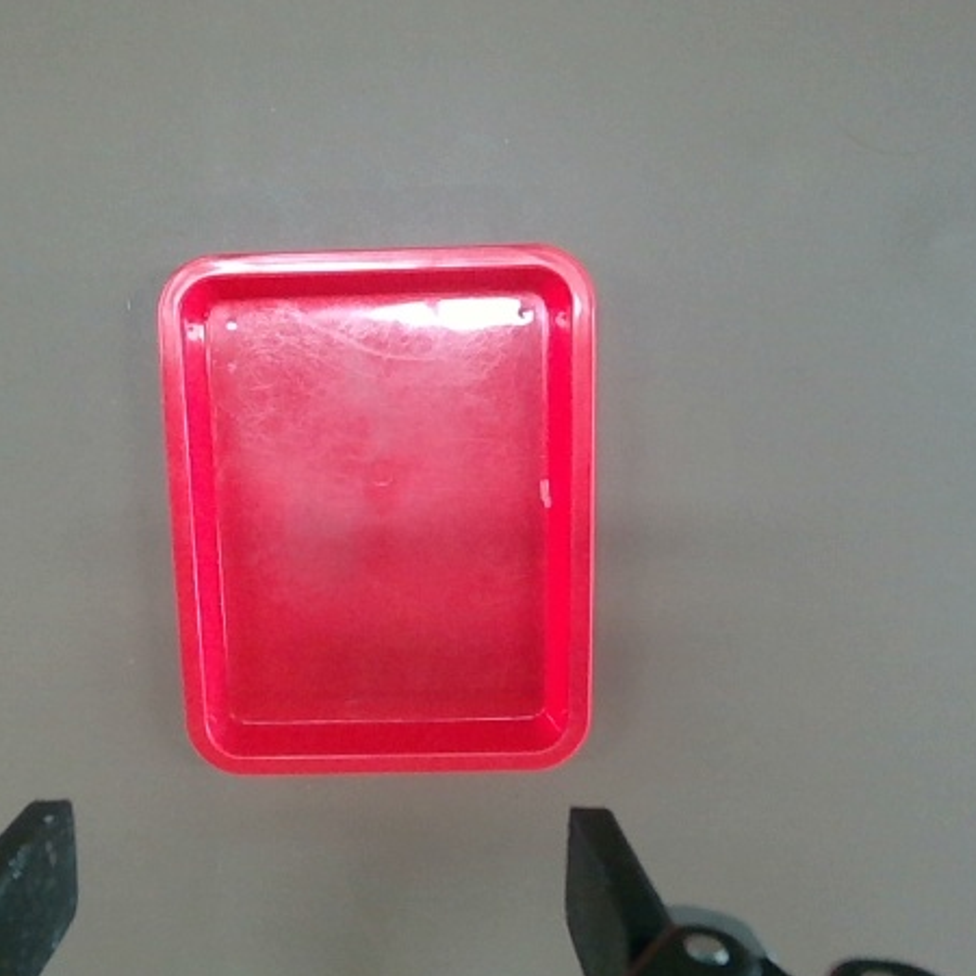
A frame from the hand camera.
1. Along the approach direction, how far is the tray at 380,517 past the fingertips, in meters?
Around 0.400 m
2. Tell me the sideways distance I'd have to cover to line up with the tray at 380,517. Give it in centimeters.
1.2 cm right
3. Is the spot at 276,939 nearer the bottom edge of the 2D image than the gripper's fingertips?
Yes
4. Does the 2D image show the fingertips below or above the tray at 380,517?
Below
